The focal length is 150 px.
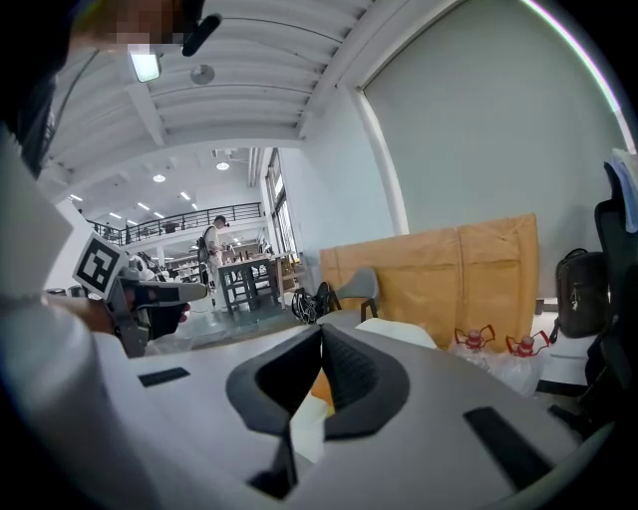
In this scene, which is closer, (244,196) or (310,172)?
(310,172)

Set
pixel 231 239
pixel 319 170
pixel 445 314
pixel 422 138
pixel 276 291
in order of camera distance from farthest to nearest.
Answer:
pixel 231 239 > pixel 276 291 > pixel 319 170 > pixel 422 138 > pixel 445 314

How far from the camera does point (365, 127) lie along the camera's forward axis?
3.406ft

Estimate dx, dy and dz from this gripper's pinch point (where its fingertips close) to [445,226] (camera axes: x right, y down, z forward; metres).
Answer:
(0.868, -0.213, 0.747)

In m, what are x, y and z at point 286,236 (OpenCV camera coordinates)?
(-1.088, -0.433, 4.802)

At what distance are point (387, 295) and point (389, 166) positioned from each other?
1.063 m

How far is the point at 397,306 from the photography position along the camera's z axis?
1065 mm

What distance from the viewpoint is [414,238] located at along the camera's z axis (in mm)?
878

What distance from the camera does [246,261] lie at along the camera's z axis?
2.181 metres

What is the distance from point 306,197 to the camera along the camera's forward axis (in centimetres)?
228.5

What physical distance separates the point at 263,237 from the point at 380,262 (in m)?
5.495

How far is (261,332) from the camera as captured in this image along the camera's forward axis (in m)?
1.567

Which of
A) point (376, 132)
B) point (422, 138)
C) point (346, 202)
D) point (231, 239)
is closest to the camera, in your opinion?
point (422, 138)

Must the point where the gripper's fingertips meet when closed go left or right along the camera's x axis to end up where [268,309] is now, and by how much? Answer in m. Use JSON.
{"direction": "left", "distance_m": 0.752}

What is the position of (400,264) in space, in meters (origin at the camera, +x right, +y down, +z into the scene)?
(0.574, 0.105, 0.998)

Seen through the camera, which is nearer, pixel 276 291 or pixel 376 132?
pixel 376 132

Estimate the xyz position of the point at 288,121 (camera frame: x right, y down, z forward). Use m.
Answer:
(-0.461, -1.893, 1.780)

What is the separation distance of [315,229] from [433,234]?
1647 millimetres

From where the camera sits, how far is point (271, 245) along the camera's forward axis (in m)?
5.490

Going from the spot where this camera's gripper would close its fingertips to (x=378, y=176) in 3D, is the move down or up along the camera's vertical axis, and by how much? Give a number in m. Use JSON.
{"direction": "up", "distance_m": 0.625}

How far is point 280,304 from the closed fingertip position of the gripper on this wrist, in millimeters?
2305

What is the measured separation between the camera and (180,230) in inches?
191.28

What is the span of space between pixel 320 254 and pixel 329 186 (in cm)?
88.6

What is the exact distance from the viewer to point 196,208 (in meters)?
4.940

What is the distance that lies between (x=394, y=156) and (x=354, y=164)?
359mm

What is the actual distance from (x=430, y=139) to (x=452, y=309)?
1.135 metres
